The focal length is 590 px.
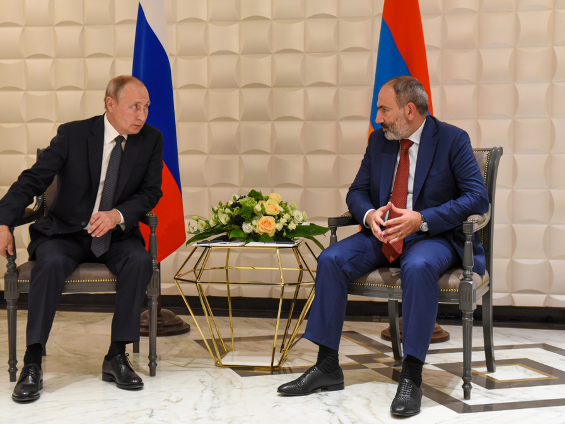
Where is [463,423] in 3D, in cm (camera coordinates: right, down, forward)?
(71, 83, 233)

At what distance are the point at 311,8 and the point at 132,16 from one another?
4.37 ft

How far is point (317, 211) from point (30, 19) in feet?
8.61

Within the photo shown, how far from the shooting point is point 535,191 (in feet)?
13.4

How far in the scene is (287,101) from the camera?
14.2 feet

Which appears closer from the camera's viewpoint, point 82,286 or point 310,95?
point 82,286

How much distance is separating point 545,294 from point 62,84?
385 centimetres

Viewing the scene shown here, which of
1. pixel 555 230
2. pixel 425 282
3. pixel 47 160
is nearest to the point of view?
pixel 425 282

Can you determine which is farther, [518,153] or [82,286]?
[518,153]

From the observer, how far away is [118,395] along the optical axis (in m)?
2.66

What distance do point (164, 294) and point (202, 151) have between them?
1.13m

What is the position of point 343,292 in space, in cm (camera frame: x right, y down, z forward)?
(28, 37, 272)

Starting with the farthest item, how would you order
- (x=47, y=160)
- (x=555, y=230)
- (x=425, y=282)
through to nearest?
(x=555, y=230) > (x=47, y=160) > (x=425, y=282)

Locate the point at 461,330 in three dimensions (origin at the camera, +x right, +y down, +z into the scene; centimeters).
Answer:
(118, 78, 392)

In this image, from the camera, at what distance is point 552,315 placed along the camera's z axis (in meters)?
4.10

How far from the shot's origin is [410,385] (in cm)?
248

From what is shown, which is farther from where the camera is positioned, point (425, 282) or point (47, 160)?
point (47, 160)

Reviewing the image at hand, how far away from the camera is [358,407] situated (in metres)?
2.51

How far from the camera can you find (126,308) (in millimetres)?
2816

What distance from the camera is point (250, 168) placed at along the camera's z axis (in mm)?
4378

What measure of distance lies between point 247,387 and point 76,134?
1542 mm

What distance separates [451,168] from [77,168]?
1879 millimetres

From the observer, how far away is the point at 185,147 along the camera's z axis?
4.44 meters
